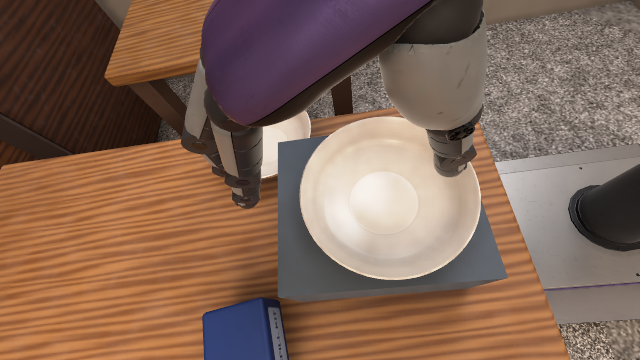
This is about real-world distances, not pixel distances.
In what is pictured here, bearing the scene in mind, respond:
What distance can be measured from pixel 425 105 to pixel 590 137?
5.293 feet

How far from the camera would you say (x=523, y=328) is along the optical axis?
403 millimetres

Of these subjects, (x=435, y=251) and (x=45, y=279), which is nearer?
(x=435, y=251)

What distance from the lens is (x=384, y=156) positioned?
0.381 meters

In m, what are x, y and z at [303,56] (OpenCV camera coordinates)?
(-0.006, -0.048, 0.109)

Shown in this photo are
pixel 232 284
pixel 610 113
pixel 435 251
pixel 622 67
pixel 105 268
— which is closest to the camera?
pixel 435 251

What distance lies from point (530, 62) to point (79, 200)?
194.5 cm

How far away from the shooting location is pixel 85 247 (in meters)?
0.565

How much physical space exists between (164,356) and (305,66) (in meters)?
0.537

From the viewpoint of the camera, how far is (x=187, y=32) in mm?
719

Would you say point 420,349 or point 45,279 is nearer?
point 420,349

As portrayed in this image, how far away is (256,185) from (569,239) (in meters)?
1.017

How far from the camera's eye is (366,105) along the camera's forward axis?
150.6cm

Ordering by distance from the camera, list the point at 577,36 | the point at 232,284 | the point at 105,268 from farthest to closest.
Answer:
the point at 577,36 > the point at 105,268 > the point at 232,284

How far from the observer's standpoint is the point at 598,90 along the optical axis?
1.342m

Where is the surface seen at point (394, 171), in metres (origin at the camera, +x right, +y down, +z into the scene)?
(0.099, -0.011, 0.375)

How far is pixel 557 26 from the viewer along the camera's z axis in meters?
1.543

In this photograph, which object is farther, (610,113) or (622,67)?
(622,67)

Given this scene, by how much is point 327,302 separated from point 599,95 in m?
1.680

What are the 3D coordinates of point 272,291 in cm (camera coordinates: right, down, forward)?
(-8.0, 18.8, 47.5)

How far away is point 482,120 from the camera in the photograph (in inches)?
53.74

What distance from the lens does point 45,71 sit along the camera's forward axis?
1.025m

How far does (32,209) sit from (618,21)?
2.551m
